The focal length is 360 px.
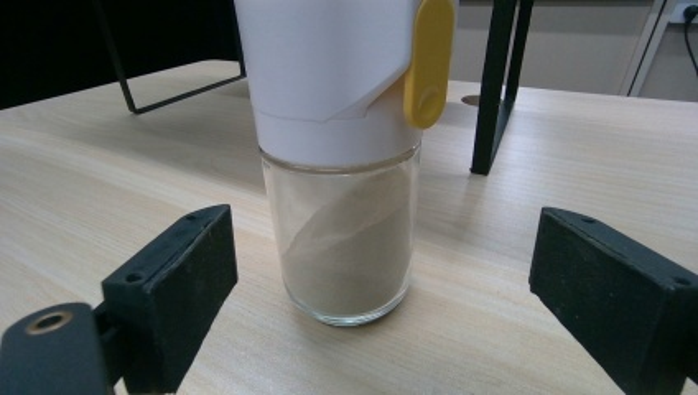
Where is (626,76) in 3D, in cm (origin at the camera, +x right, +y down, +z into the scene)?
(88.8, -38.7, 113.6)

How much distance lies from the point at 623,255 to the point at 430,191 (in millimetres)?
272

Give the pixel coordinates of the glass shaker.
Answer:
[346,165]

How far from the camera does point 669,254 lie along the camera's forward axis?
0.260m

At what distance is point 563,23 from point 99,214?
53.97 inches

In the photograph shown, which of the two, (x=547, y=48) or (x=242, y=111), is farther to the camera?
(x=547, y=48)

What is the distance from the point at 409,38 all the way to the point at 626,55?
4.457 ft

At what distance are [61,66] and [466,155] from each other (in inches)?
48.41

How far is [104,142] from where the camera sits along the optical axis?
0.473m

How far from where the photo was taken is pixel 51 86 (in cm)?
105.0

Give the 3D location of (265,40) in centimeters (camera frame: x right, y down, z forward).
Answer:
(-3.2, -6.0, 13.6)

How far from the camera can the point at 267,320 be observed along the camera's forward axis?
0.220 m

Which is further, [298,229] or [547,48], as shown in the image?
[547,48]

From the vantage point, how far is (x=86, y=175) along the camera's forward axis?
0.392 m

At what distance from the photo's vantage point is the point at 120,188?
1.201 feet

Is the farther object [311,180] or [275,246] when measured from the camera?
[275,246]

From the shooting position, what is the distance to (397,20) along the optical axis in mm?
122

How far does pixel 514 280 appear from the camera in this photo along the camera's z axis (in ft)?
0.796
